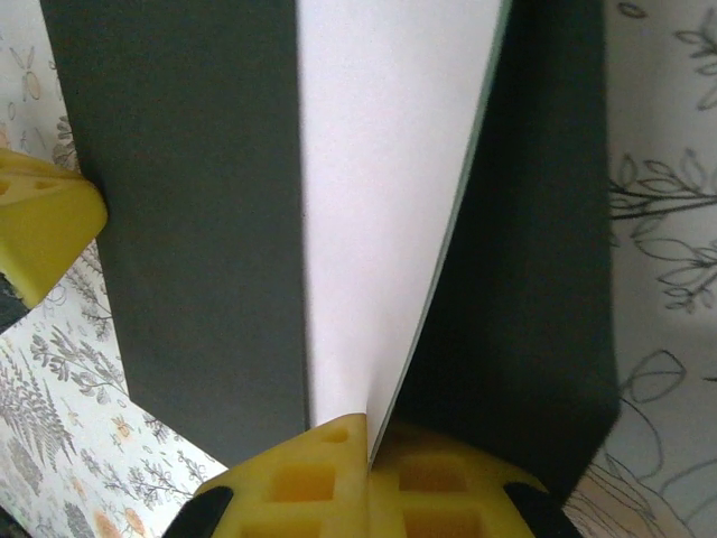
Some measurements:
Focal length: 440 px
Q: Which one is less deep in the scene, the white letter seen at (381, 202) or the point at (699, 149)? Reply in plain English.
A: Of the point at (699, 149) and the white letter seen at (381, 202), the one nearer the lens is the point at (699, 149).
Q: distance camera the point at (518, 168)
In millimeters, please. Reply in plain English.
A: The range from the camera to the point at (518, 168) is 70 millimeters.
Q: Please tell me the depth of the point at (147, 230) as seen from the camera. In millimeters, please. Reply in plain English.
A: In this image, the depth of the point at (147, 230) is roughly 137 millimeters.
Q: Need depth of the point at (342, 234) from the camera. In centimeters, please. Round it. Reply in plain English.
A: From the viewpoint of this photo, the point at (342, 234) is 9 centimeters away.
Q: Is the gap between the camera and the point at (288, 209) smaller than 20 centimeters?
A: yes
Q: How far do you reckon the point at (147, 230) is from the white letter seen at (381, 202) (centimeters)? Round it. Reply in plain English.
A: distance from the point at (147, 230) to the white letter seen at (381, 202) is roughly 9 centimeters
